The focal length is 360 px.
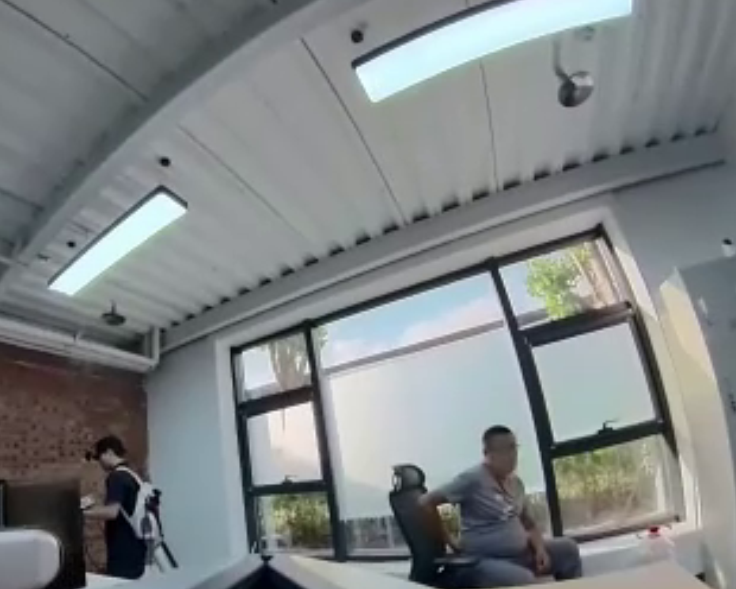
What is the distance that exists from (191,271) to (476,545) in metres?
2.684

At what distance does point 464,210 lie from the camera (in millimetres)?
2695

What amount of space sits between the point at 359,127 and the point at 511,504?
7.044 feet

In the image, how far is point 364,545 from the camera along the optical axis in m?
2.377

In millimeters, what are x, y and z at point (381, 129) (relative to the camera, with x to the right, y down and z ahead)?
(93, -895, 1978)

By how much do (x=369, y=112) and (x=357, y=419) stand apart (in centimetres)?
215.8

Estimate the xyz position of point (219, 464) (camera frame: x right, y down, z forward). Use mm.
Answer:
(-1259, 1460, 2668)

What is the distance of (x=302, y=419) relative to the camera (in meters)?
2.935

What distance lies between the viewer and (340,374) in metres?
2.989

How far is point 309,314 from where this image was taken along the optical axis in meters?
3.154

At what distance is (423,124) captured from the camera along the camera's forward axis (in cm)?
201.5

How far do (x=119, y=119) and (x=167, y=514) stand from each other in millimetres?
3307

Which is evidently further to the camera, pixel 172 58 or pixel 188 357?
pixel 188 357

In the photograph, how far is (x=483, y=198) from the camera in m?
2.683

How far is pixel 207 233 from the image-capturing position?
2.319 m

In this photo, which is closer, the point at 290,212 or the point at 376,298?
the point at 290,212

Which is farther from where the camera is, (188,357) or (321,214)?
(188,357)

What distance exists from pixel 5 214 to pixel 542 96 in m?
3.124

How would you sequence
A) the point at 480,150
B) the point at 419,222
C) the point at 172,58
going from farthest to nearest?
the point at 419,222, the point at 480,150, the point at 172,58

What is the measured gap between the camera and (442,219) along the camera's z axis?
2722mm

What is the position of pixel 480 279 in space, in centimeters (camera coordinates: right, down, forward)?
(88.3, -13.4, 291.0)

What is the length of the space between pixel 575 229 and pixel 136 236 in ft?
9.636

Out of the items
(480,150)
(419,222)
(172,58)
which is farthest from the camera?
(419,222)
